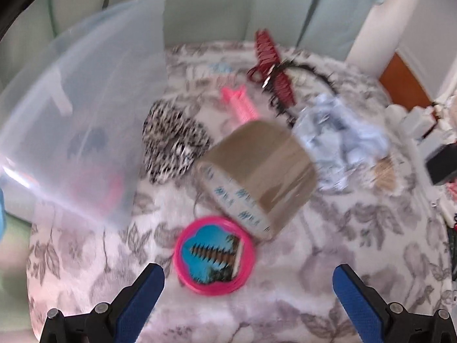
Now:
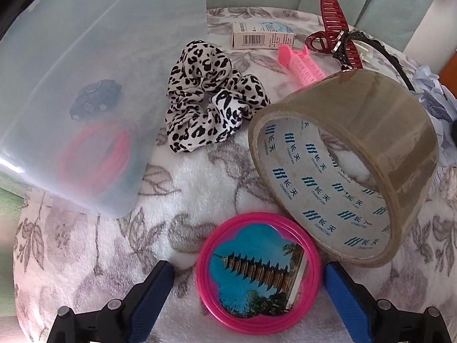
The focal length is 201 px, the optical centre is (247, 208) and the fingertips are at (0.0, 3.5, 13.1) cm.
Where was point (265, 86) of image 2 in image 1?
[210, 127]
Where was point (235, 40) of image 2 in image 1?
[189, 85]
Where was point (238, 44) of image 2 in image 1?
[192, 88]
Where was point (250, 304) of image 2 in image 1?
[209, 275]
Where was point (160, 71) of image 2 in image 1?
[135, 117]
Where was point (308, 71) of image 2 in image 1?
[242, 110]
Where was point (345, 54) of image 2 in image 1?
[274, 87]
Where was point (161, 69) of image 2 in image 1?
[135, 115]
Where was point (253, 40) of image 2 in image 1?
[203, 83]
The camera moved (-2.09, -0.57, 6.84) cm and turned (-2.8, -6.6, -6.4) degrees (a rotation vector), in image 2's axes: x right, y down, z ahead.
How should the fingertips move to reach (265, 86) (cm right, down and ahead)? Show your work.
Match in image 1: (210, 127)
Lens distortion: too large to triangulate
Depth by eye ~ 15.2 cm
Right of the camera ~ 1.6 cm
Down from the camera ~ -10.6 cm
From the fingertips = (right, down, depth) - fingertips = (1.6, -10.6, 15.2) - (0.0, 3.5, 13.1) = (1.6, -14.1, 2.1) cm
Would closing now pinch that exact spot? no
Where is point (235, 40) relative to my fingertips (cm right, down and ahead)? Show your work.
Match in image 1: (189, 85)
Lens distortion: too large to triangulate
Depth by eye ~ 15.7 cm
Right of the camera ~ -1.2 cm
Down from the camera ~ -17.8 cm
From the fingertips = (right, down, depth) - fingertips = (-1.2, -17.8, 15.7) - (0.0, 3.5, 13.1) = (-1.2, -21.3, 2.6) cm
Would closing now pinch that exact spot? no
